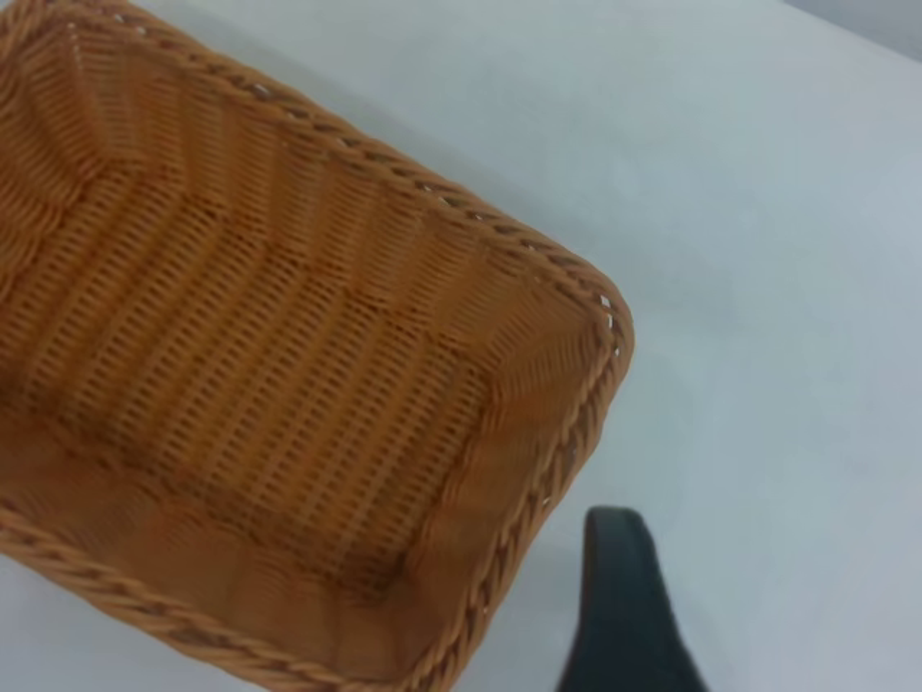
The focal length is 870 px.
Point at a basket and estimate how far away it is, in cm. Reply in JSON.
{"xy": [309, 385], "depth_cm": 41.4}
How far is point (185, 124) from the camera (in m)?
0.400
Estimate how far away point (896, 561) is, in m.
0.439
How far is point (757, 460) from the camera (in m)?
0.445
